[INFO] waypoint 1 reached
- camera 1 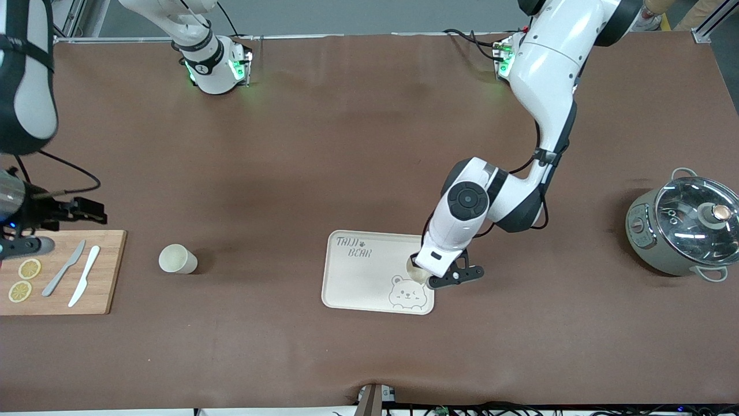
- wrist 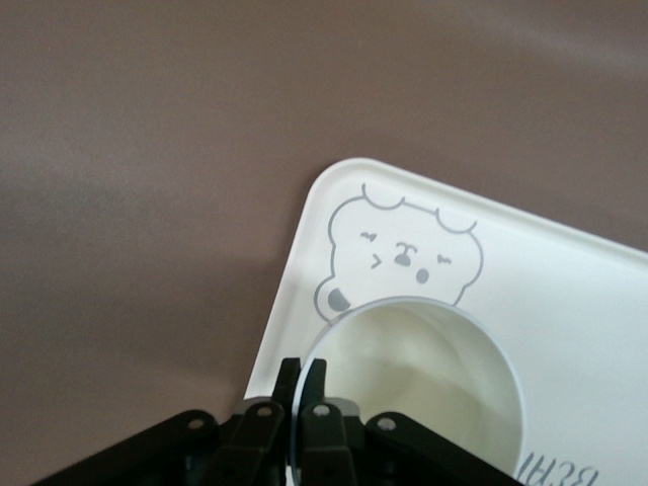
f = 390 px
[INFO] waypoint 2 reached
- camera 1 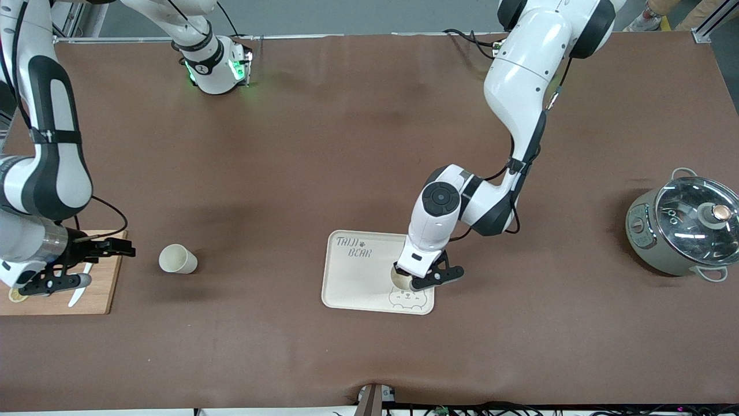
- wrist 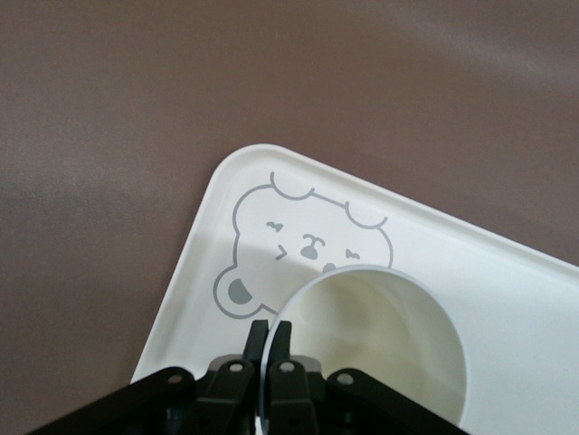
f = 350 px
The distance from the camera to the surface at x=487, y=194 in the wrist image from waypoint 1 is 25 centimetres.
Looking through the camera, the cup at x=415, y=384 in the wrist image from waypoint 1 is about 20 centimetres away.
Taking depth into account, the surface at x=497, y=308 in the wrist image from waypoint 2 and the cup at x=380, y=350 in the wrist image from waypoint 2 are 9 centimetres apart.
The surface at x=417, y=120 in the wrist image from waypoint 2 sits 23 centimetres from the camera.
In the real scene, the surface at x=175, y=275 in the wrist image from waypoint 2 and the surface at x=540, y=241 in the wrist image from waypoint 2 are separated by 24 centimetres, point to point.
